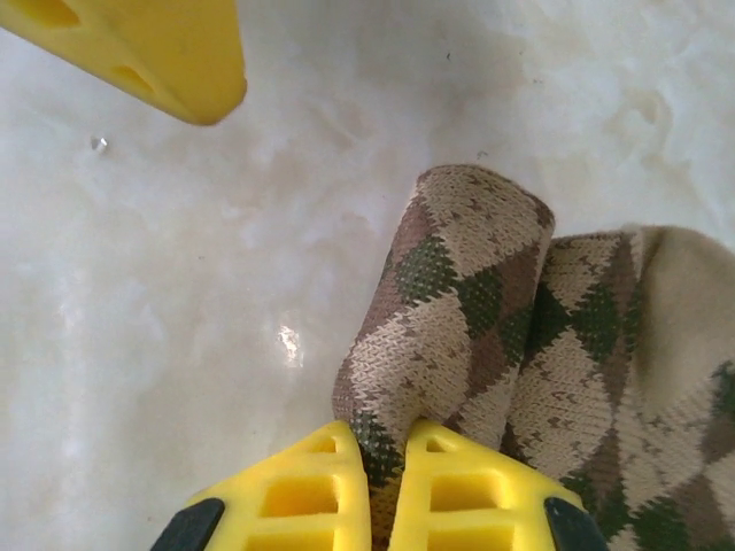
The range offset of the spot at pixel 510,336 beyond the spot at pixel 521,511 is 0.03m.
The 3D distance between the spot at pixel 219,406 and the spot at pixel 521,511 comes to 0.07m.
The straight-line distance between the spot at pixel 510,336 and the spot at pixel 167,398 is 0.08m.
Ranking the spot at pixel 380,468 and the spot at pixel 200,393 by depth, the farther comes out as the spot at pixel 200,393.
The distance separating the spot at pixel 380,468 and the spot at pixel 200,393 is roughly 0.05m.
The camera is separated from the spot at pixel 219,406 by 0.10m.
